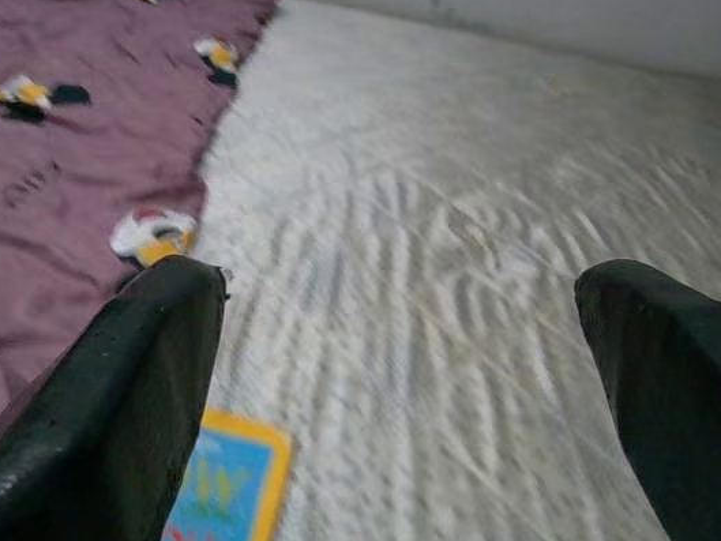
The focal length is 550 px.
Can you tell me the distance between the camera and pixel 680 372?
0.243 feet

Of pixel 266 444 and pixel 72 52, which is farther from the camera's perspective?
pixel 72 52

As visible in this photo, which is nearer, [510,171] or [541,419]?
[541,419]

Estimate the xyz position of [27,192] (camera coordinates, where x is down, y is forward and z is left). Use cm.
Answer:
(-7.4, 52.8, 31.7)

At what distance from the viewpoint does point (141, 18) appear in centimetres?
88.4

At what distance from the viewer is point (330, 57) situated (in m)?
0.992

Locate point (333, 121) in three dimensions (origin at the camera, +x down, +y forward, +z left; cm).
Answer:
(-21.7, 80.6, 4.0)

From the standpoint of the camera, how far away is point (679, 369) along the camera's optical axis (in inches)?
2.93

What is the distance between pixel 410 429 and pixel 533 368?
0.460ft

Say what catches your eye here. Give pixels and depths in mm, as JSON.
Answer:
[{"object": "book", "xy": [218, 506], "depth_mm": 354}]

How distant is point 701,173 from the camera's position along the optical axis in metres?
0.919

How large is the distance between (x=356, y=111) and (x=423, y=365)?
49.4cm

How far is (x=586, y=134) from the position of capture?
3.123 ft

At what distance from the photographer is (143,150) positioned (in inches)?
24.21

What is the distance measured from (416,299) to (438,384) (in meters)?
0.103

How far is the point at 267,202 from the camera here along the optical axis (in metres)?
0.626

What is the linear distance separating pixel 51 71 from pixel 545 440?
729 mm
